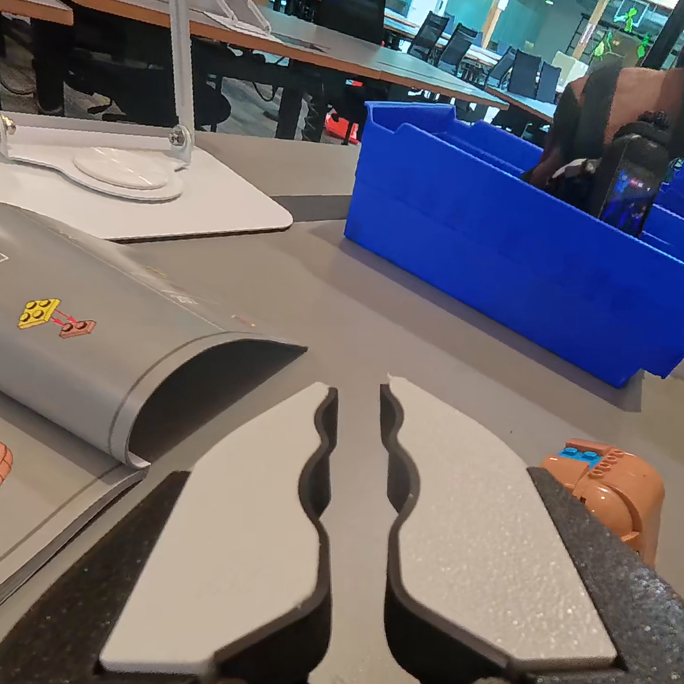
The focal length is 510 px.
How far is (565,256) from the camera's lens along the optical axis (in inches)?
14.53

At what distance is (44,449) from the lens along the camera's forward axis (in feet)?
0.593

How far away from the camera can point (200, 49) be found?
1848 millimetres

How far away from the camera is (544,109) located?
3970mm

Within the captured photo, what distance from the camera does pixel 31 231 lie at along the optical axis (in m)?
0.223

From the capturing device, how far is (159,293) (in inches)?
8.75

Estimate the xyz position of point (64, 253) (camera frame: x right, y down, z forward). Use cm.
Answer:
(-11.1, -3.2, 21.7)

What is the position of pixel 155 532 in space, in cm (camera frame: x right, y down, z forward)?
(-3.0, 3.1, 7.8)

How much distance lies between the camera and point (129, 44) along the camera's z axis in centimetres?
163.2

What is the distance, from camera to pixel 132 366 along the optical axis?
17.6 centimetres

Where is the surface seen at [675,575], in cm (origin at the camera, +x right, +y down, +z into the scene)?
(17.2, 12.1, 23.7)

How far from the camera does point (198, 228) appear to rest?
1.242 feet
